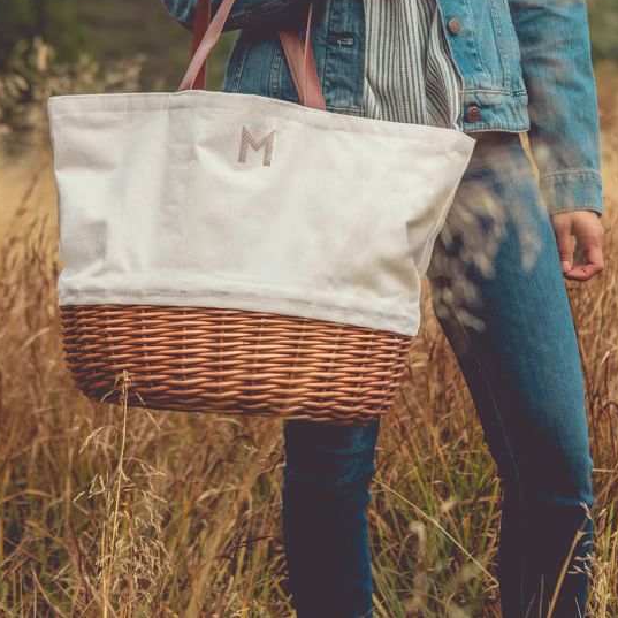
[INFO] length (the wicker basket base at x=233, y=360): 0.4 m
